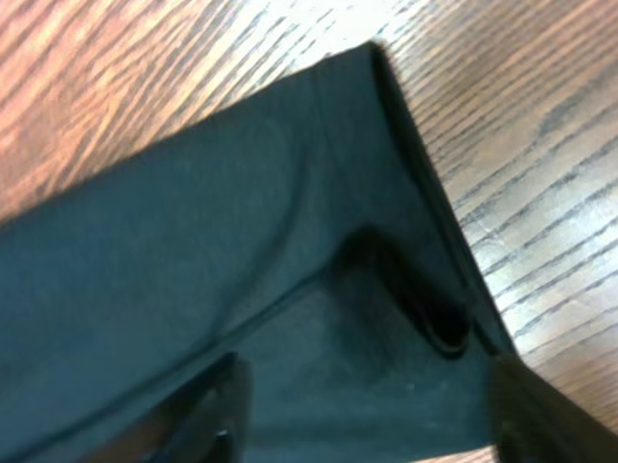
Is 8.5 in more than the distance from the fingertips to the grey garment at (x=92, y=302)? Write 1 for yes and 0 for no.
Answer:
1
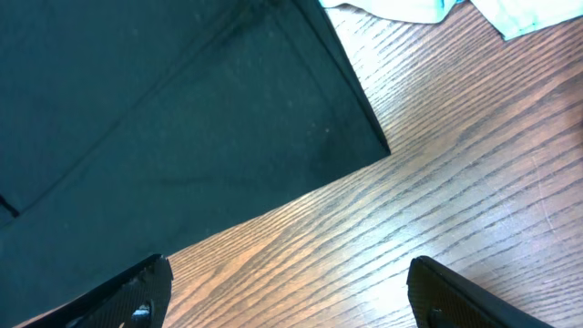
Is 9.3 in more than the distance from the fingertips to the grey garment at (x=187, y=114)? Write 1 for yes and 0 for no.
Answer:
1
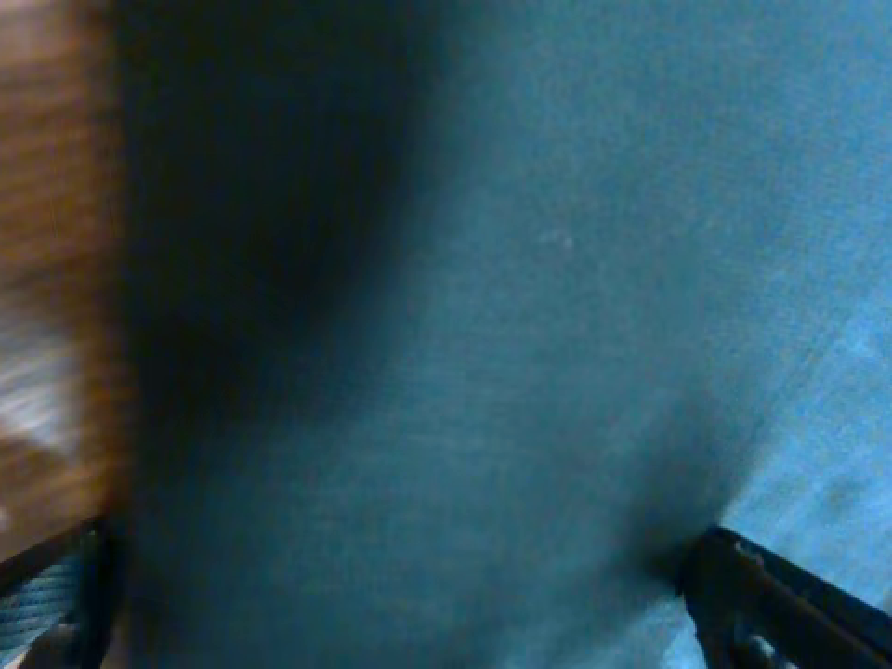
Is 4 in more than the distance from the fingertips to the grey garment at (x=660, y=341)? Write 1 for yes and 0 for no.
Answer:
1
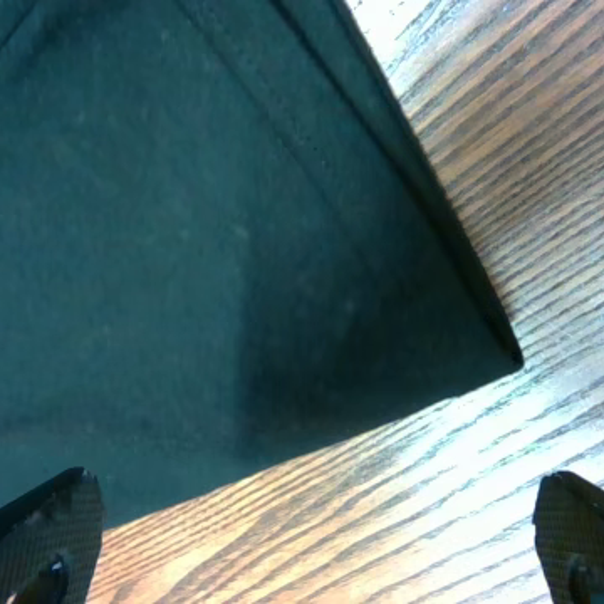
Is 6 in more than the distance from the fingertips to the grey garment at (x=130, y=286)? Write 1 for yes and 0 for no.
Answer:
1
